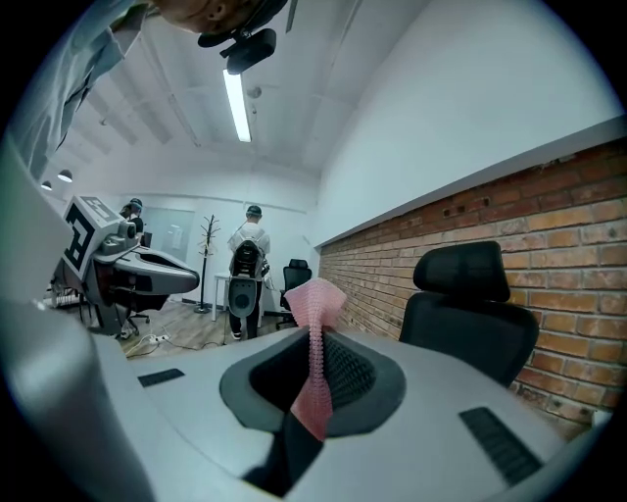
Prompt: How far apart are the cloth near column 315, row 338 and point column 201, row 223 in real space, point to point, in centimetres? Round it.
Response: Close to 329 cm.

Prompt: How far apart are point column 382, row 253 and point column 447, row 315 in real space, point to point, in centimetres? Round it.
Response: Close to 66 cm.

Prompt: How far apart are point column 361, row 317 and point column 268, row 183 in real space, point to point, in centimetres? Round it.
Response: Close to 288 cm.

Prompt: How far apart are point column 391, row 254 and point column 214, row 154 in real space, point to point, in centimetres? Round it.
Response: Close to 389 cm.

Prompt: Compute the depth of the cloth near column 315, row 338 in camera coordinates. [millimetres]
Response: The depth is 97 mm.

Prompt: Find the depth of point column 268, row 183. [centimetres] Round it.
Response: 280 cm.

